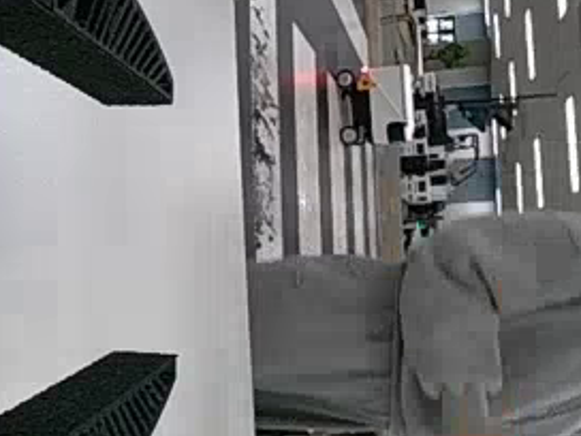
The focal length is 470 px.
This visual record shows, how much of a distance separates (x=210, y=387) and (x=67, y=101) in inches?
12.79

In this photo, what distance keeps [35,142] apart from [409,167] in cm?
911.7

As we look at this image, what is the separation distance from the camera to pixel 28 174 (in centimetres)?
33.2

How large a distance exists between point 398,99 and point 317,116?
1.069 m

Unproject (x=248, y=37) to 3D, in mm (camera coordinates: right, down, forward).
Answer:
(-214, -963, 2533)

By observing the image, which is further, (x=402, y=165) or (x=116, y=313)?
(x=402, y=165)

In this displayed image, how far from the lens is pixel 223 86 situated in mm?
604

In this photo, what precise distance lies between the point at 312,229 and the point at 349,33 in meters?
2.747

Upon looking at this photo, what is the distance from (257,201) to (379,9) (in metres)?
5.243

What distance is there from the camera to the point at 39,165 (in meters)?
0.341

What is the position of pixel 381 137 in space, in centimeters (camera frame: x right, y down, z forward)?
(89.3, -78.2, 447.4)

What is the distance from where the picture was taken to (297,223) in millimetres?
3170

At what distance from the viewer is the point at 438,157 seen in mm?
9474

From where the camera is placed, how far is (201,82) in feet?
1.818

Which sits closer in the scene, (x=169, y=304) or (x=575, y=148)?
(x=169, y=304)

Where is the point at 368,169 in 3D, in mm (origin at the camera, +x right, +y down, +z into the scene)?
(1003, -611, 5856)

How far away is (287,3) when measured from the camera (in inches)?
121.51

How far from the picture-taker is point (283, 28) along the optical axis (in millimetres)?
3013

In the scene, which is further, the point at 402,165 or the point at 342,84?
the point at 402,165

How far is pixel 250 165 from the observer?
97.81 inches

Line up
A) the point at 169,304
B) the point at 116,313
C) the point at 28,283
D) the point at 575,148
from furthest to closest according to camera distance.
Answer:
the point at 575,148, the point at 169,304, the point at 116,313, the point at 28,283

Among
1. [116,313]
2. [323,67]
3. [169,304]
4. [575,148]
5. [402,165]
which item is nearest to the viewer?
[116,313]

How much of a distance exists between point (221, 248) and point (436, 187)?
9.475 meters
